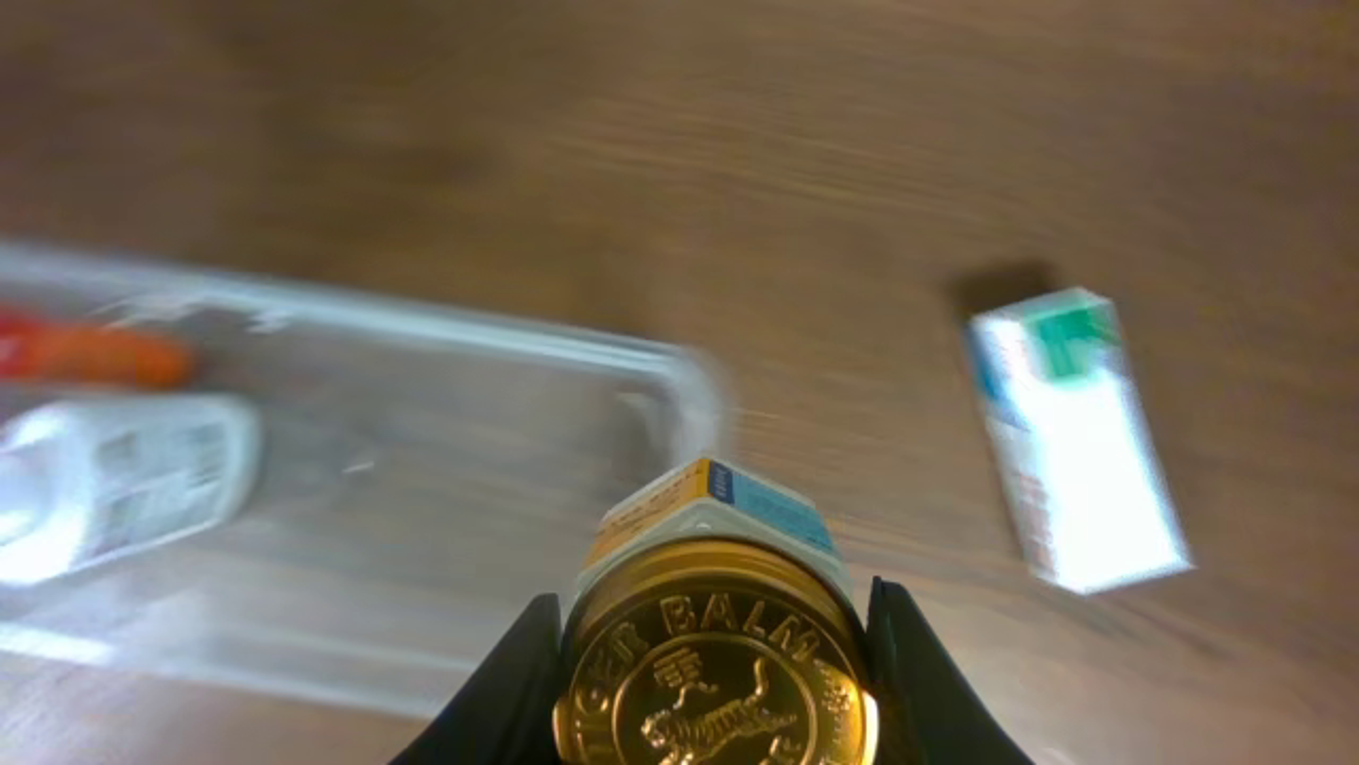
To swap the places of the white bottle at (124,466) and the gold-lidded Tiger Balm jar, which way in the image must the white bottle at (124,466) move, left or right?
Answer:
right
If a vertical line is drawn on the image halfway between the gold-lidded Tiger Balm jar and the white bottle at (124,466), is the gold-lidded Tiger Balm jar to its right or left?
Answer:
right
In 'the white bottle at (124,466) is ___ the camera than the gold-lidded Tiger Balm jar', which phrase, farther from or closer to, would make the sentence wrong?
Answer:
closer to
